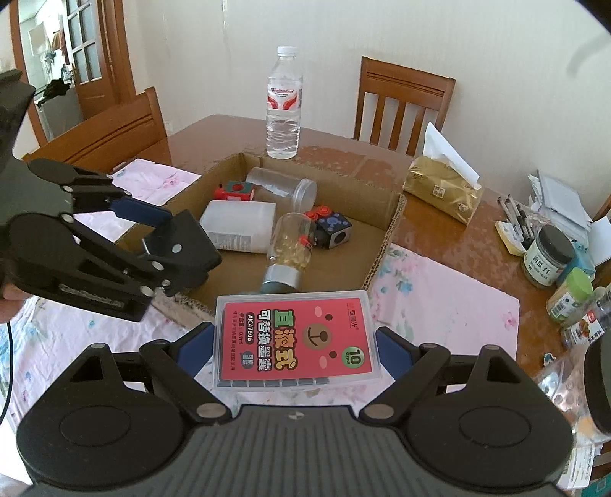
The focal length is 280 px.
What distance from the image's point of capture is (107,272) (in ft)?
0.379

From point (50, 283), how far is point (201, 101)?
5.681ft

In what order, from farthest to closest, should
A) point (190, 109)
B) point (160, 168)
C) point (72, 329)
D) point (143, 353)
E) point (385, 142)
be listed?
point (190, 109), point (385, 142), point (160, 168), point (72, 329), point (143, 353)

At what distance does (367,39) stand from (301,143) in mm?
766

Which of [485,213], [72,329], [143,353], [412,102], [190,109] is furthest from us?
[190,109]

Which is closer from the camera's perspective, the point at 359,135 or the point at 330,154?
the point at 330,154

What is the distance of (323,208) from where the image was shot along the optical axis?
1.164 ft

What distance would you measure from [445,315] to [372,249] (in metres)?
0.122

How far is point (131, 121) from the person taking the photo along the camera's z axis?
0.558 meters

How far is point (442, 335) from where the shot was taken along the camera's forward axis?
0.918 feet

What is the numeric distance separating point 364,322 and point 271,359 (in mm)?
50

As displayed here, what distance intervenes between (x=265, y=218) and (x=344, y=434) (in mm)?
280

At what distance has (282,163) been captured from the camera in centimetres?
38.1

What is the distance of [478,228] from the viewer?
1.337 ft

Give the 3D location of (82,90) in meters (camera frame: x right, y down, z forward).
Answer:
(-1.816, -1.460, 1.571)

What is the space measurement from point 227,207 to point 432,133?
338 mm

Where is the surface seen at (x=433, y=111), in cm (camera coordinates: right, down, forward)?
(54.7, -59.6, 92.3)

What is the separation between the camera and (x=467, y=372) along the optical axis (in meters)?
0.076

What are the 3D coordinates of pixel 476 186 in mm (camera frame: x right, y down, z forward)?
(296, -124, 387)

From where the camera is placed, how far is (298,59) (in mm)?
1059

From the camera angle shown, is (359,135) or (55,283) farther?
(359,135)

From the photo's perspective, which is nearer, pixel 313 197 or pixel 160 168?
pixel 313 197

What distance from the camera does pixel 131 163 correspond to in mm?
529
